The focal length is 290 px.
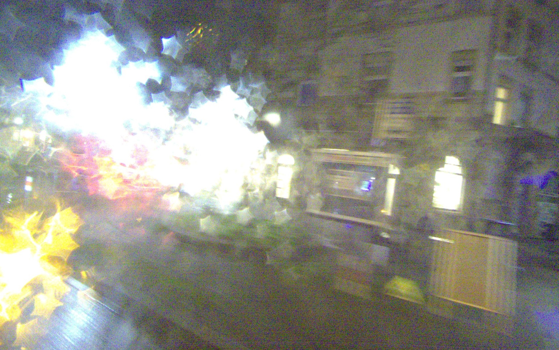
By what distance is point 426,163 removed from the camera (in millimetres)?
12431

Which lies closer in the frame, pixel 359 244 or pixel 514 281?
pixel 514 281

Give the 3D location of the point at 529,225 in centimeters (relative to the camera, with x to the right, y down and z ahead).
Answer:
(1424, 236, 1643)

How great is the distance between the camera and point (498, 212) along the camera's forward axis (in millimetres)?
14836

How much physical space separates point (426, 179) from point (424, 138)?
171 cm

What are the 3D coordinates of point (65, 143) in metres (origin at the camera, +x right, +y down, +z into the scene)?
(-45.63, -7.88, 60.78)

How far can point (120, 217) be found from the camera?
24.6ft

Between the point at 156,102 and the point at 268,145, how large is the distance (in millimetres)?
6245

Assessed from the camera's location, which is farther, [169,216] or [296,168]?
[296,168]

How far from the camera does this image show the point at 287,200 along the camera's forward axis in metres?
16.2

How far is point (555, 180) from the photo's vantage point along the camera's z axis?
721 inches

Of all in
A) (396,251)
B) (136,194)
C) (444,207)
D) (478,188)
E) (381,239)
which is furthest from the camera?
(444,207)

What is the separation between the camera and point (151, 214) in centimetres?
835

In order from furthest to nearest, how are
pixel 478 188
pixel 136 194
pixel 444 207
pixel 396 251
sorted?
pixel 444 207 > pixel 478 188 > pixel 136 194 > pixel 396 251

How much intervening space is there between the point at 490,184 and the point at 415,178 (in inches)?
217

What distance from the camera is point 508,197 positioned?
15.1 meters

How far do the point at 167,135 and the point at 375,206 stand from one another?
35.5 feet

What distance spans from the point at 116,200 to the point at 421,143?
12.4 m

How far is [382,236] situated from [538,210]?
18.0 meters

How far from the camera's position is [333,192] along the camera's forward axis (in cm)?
477

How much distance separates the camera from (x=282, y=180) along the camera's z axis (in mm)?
16341

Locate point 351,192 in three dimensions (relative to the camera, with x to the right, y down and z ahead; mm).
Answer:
(1145, 151, 4627)

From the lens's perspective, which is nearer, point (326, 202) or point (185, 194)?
point (326, 202)
